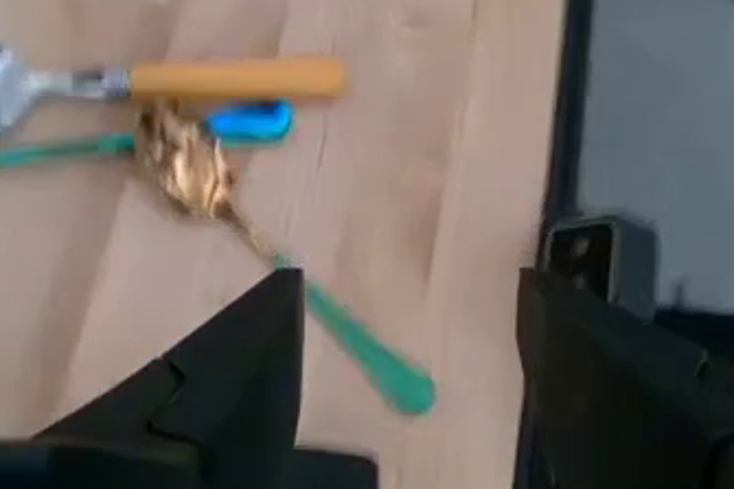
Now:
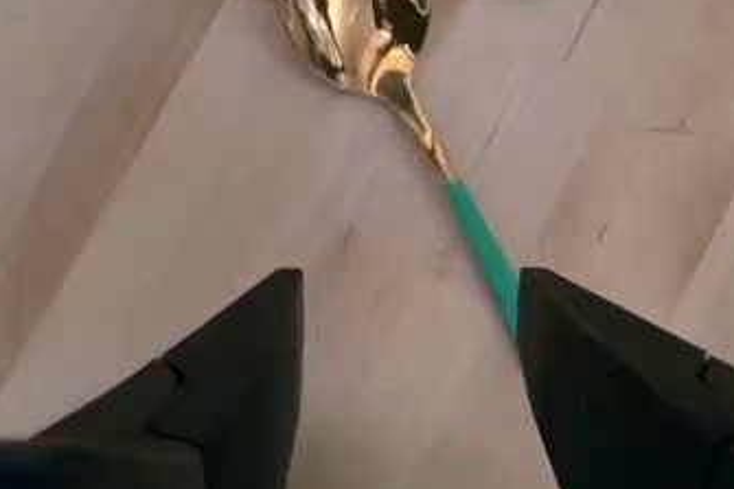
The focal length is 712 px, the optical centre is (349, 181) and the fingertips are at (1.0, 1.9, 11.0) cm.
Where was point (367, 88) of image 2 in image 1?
[208, 214]
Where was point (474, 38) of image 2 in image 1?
[261, 177]
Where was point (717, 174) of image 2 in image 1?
[425, 209]
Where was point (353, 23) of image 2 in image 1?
[192, 184]
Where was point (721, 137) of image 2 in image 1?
[421, 186]
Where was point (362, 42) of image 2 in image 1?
[199, 192]
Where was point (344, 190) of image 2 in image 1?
[214, 276]
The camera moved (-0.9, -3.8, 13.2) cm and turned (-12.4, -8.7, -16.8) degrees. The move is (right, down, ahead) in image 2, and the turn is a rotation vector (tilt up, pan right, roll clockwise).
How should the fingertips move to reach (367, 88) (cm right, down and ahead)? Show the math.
In image 1: (208, 214)
Lens distortion: small
Corrected for the turn = (208, 214) rotated by (12.4, 8.7, 16.8) degrees = (334, 35)
Shift in y = 35 − 88 = -53 px
Pixels from centre = 35 − 181 = -146 px
Depth = (focal length × move down − pixels from centre × move ahead) / shift = (712 × (-3.8) − (-146) × 13.2) / (-53) = (-2705.6 − (-1927.2)) / (-53) = -778.4 / (-53) = 14.7 cm
Right of the camera = (x − centre x) × depth / focal length = (367 − 349) × 14.7 / 712 = 0.4 cm
Down from the camera = (y − centre y) × depth / focal length = (88 − 181) × 14.7 / 712 = -1.9 cm
Offset = (right, down, depth) − fingertips = (0.4, -1.9, 14.7) − (1.0, 1.9, 11.0) = (-0.6, -3.8, 3.7) cm
Would the fingertips close on that exact spot? no
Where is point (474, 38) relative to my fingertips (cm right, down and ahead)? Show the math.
In image 1: (261, 177)
Lens distortion: small
Corrected for the turn = (261, 177) rotated by (12.4, 8.7, 16.8) degrees = (395, 13)
Shift in x = 395 − 474 = -79 px
Pixels from centre = 395 − 349 = 46 px
Depth = (focal length × move right − pixels from centre × move ahead) / shift = (712 × (-0.9) − 46 × 13.2) / (-79) = (-640.8 − 607.2) / (-79) = -1248 / (-79) = 15.8 cm
Right of the camera = (x − centre x) × depth / focal length = (474 − 349) × 15.8 / 712 = 2.8 cm
Down from the camera = (y − centre y) × depth / focal length = (38 − 181) × 15.8 / 712 = -3.2 cm
Offset = (right, down, depth) − fingertips = (2.8, -3.2, 15.8) − (1.0, 1.9, 11.0) = (1.8, -5.1, 4.8) cm
Would the fingertips close on that exact spot? no
